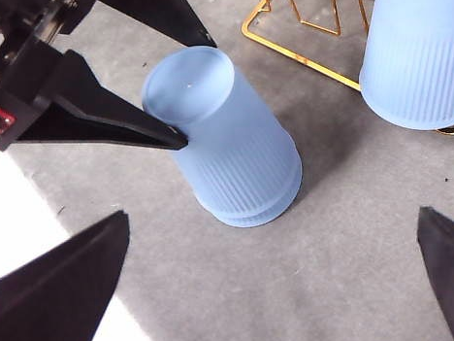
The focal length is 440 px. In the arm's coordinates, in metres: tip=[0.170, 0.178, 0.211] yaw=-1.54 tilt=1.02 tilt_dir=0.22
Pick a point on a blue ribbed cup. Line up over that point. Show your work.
Blue ribbed cup: at (239, 162)
Where the gripper would land: (363, 338)
Gap right in the image ≈ -0.052 m
Gap up in the image ≈ 0.083 m
Image right, in the arm's axes = (cos(yaw), sin(yaw)) = (cos(-1.54), sin(-1.54)) = (0.031, -1.000)
Image up, in the arm's axes = (-sin(yaw), cos(yaw)) = (1.000, 0.031)
Move = gap right × image right + gap up × image up = -0.052 × (0.031, -1.000) + 0.083 × (1.000, 0.031) = (0.081, 0.055) m
Goal = tip + move = (0.170, 0.178) + (0.081, 0.055) = (0.251, 0.233) m
Distance to move = √(0.081² + 0.055²) = 0.098 m
Already lined up (within 0.02 m)? 0.098 ≥ 0.02, so no
